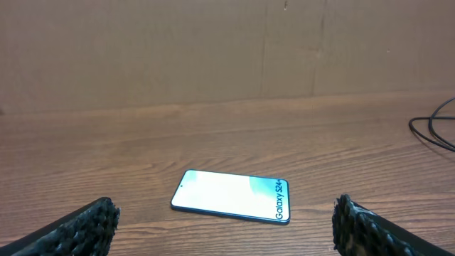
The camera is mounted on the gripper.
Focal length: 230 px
How far is the phone in front of your fingers, counting only the gripper's forward direction? (in m)
For the fingertips to be even with the phone, the arm must advance 0.173 m.

Which direction, left or right, aligns the end effector with the phone?
The phone lies to the gripper's left.

